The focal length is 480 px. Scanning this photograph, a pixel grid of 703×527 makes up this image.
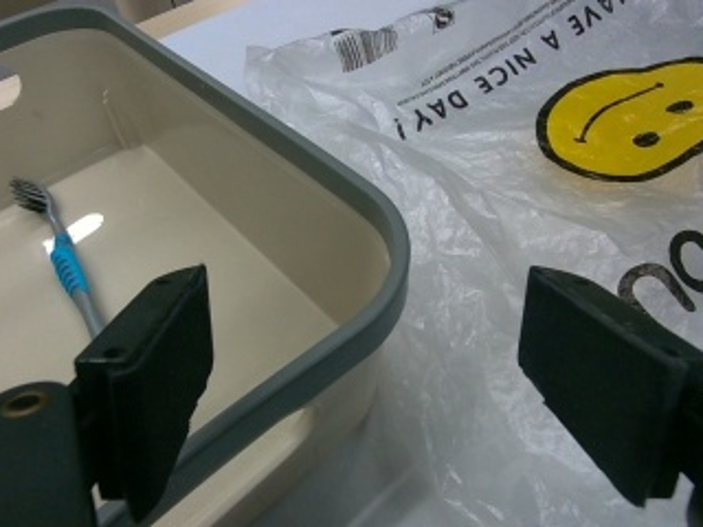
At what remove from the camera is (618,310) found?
8.4 centimetres

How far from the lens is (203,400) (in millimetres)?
198

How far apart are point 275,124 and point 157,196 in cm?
13.5

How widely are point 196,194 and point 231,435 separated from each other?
0.20 metres

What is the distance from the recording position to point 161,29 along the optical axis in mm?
462

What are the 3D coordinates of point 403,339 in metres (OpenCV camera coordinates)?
(0.023, 0.034, 0.214)

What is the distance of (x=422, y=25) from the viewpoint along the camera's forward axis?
38.8 cm

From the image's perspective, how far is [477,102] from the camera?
320 millimetres

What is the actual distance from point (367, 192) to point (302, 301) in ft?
0.30

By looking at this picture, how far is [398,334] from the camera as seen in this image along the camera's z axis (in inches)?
8.47

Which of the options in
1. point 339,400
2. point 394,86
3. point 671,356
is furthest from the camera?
point 394,86

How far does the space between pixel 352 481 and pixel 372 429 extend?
0.02 meters

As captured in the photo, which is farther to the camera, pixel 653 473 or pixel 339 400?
pixel 339 400

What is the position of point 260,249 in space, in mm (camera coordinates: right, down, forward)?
(-47, -7, 244)

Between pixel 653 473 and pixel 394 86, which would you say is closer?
pixel 653 473

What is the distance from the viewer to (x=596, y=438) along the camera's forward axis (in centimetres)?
8.3

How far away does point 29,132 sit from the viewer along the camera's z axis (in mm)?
270
